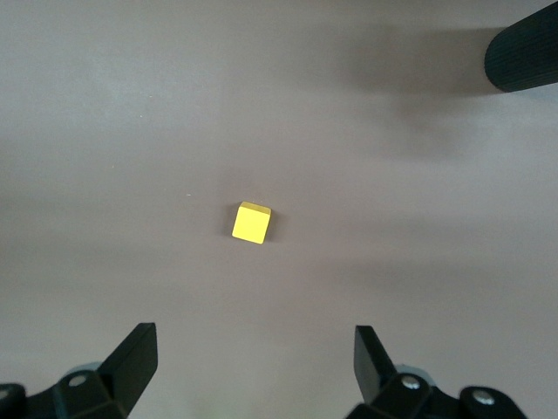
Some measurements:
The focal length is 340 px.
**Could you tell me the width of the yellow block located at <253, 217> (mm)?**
48 mm

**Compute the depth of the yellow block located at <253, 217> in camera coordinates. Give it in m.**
0.518 m

